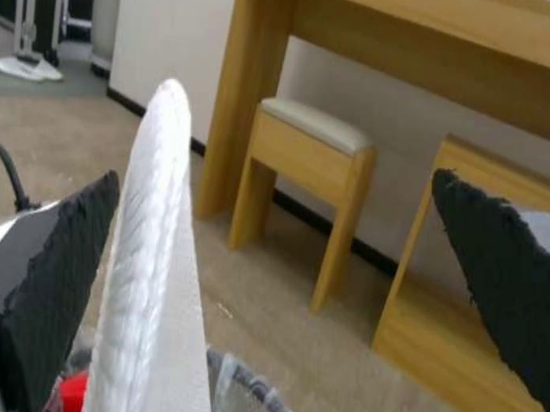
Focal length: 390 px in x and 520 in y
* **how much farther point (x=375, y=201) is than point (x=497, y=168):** 2.0 ft.
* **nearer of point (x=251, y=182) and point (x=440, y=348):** Point (x=440, y=348).
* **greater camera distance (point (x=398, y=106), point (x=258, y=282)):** Point (x=398, y=106).
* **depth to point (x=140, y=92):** 6.8 ft.
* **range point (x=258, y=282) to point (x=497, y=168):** 2.2 ft.
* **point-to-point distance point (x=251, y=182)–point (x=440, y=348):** 2.1 ft.
